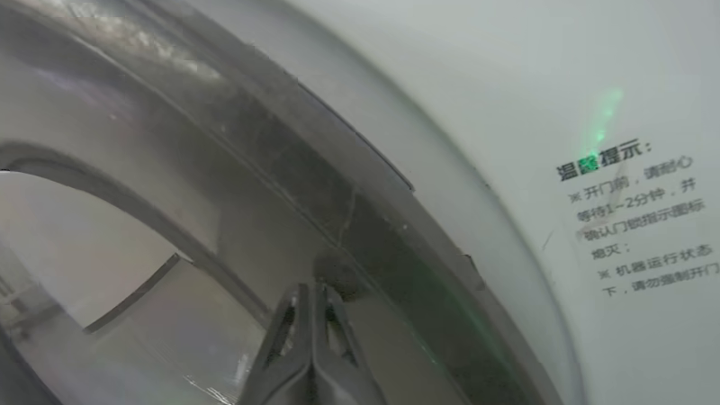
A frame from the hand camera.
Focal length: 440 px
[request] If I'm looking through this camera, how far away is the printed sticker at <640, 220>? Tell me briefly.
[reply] Estimated at 10.4 centimeters.
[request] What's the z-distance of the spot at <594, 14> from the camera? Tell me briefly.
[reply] 9.1 centimeters.
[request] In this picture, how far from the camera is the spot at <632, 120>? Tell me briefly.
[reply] It's roughly 9.7 centimeters from the lens.
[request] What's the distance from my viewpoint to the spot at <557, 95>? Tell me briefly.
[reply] Around 9.9 centimeters.
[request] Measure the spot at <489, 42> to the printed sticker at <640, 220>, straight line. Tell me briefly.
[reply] approx 5.1 centimeters
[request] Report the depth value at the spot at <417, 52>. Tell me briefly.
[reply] I'd say 10.3 centimeters.
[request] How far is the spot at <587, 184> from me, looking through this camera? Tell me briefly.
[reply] About 10.5 centimeters.
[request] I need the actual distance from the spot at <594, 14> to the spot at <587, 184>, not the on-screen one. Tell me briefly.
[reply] Just about 3.5 centimeters.
